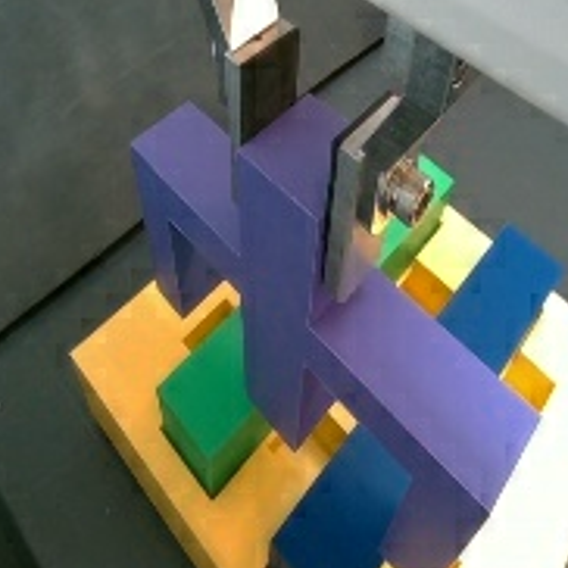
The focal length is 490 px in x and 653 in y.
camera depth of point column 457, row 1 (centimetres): 7.2
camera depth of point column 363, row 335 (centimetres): 14.9
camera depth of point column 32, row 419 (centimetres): 29.3
